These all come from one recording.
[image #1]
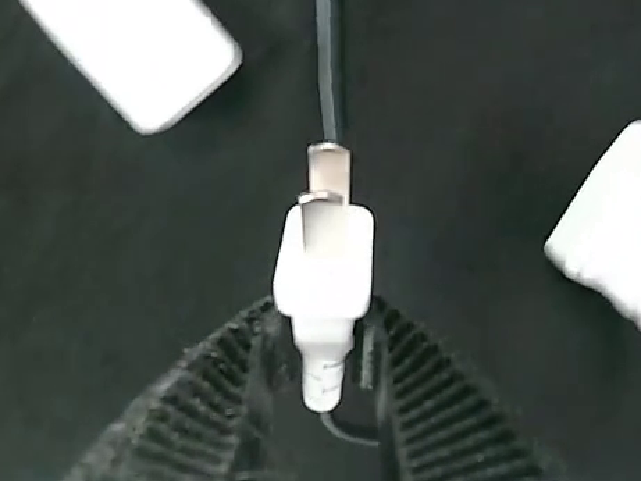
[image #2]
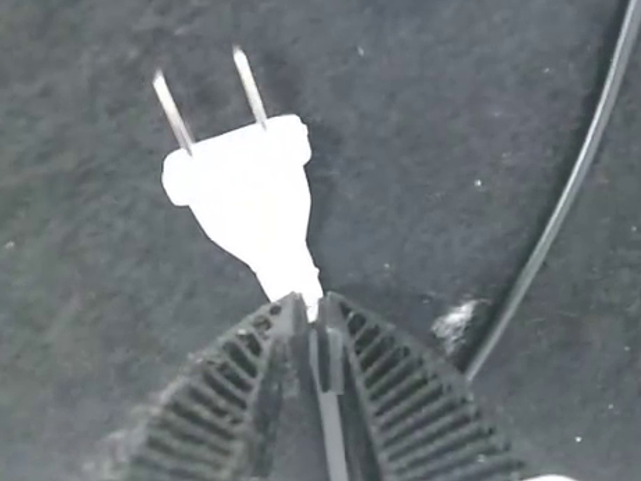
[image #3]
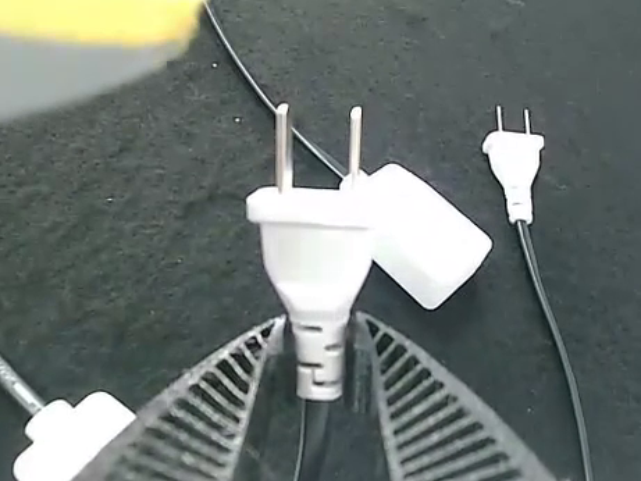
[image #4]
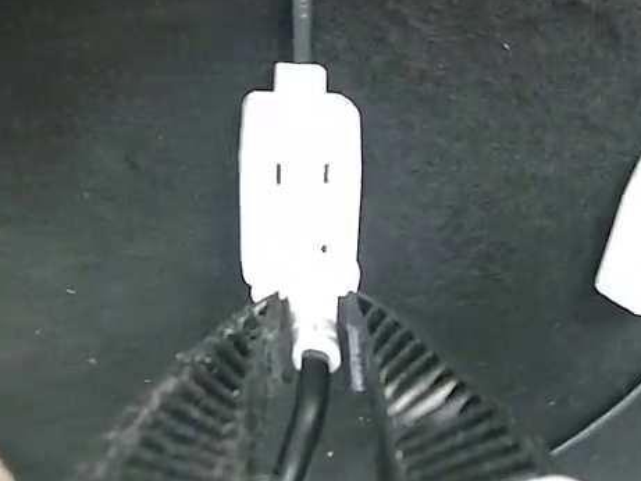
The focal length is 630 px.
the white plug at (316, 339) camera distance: 5.2 in.
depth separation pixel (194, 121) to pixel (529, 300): 1.4 in.
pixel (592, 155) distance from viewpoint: 7.4 in.
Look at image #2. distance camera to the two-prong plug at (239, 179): 4.3 in.
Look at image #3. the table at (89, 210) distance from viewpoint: 8.4 in.
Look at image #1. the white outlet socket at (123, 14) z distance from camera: 6.1 in.
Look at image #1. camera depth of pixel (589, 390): 8.7 in.
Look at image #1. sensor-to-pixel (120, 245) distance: 7.6 in.
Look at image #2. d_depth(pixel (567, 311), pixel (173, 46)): 1.0 in.
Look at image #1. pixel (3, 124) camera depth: 7.1 in.
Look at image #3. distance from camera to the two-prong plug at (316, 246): 4.3 in.
